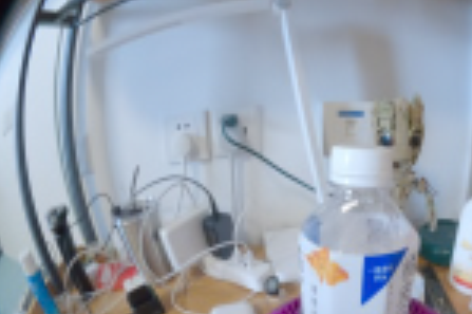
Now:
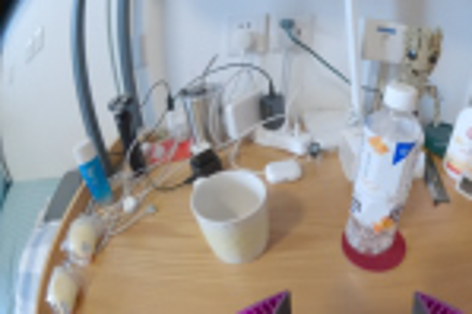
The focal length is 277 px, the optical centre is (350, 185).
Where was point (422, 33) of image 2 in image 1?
[396, 106]
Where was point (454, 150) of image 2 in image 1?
[462, 259]
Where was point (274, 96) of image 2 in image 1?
[218, 217]
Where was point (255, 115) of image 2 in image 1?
[199, 241]
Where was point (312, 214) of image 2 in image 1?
out of view
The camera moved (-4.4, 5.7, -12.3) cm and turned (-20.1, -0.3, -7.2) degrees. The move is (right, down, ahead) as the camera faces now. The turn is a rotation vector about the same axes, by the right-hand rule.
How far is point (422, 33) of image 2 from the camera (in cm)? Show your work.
In image 1: (396, 106)
Lens distortion: too large to triangulate
Depth by eye ≈ 38.6 cm
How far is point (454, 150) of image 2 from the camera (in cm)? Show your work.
In image 1: (462, 259)
Lens distortion: too large to triangulate
Depth by eye ≈ 46.8 cm
